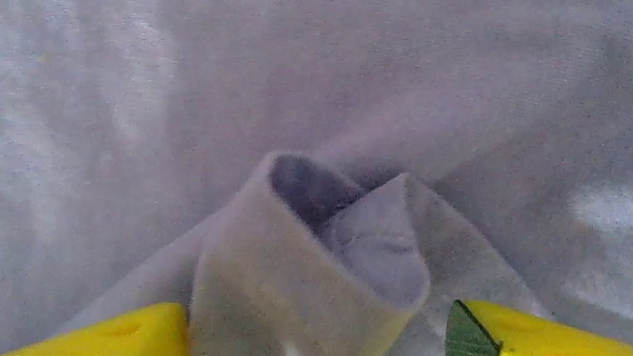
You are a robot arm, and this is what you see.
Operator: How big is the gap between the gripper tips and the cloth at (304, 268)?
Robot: 1.6 cm
